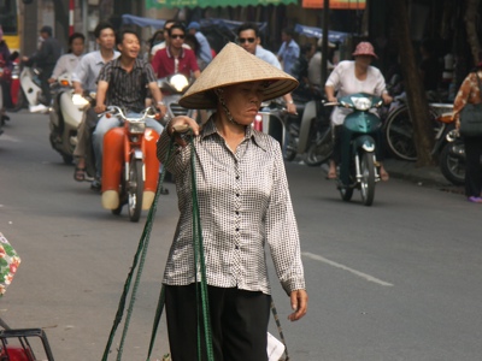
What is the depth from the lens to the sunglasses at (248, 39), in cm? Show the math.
Edges: (238, 40), (255, 39)
Actual span across the line of sight ≈ 14.8 cm
Span in pixels = √((255 - 238)² + (40 - 39)²) = 17 px
Focal length ≈ 2780 px
Distance = focal length · actual span / span in pixels = 2780 · 14.8 / 17 = 2420.2 cm
